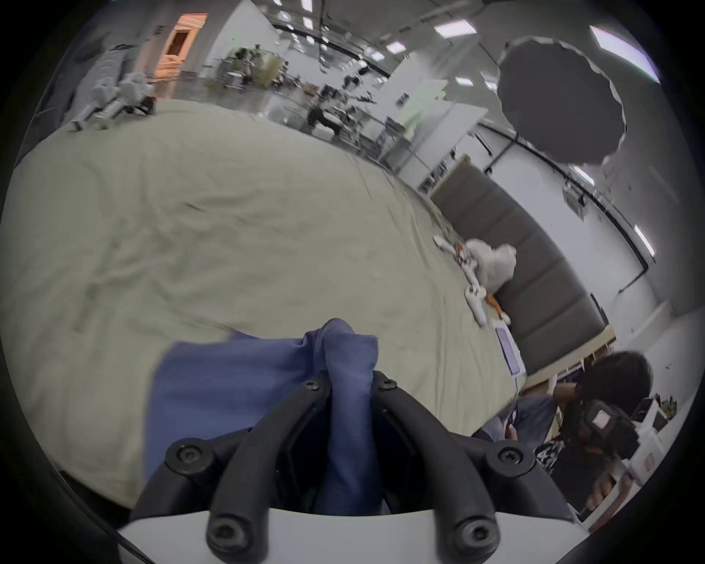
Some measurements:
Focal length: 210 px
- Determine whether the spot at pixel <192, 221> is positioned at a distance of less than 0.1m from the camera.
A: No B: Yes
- A
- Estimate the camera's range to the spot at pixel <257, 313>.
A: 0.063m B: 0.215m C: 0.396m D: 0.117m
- B
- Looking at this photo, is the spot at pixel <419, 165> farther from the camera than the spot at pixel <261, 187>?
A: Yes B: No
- A
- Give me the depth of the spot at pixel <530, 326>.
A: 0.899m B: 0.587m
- B
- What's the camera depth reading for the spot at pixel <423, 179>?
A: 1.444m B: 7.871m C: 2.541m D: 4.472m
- C
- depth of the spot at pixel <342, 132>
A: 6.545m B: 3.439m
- B
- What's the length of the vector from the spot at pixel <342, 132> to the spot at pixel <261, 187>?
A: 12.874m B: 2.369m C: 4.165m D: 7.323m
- C
